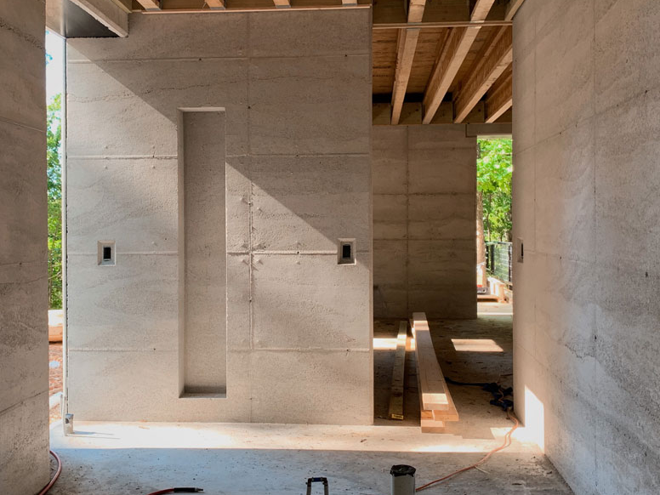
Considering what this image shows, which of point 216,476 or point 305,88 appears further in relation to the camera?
point 305,88

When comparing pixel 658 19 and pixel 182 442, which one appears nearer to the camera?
pixel 658 19

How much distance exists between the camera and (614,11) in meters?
3.75

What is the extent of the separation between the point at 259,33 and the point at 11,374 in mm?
3573

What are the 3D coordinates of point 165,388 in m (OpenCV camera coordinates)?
(-1.47, 1.26, 6.45)

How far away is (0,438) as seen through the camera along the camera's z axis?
13.4 ft

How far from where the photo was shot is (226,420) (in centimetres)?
643

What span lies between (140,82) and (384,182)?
25.5 ft

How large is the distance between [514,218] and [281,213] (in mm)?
2205

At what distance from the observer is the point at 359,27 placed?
6.28 meters

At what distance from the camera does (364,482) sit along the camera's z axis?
4.87 meters

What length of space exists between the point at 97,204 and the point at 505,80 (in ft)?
22.2

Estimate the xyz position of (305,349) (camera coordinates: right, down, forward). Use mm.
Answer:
(-215, 889, 6348)

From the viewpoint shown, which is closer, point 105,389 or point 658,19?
point 658,19

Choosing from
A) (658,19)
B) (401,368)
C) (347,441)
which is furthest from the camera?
(401,368)

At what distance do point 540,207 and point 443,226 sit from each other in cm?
806

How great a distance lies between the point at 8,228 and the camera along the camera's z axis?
13.8 ft

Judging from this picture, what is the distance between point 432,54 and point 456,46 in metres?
1.94

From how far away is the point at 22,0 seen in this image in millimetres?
4385

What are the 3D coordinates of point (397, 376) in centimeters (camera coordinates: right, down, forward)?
(74, 141, 797)

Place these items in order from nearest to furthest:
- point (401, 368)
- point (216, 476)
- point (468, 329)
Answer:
point (216, 476) < point (401, 368) < point (468, 329)

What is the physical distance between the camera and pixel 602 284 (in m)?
4.01

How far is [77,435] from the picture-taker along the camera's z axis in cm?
602
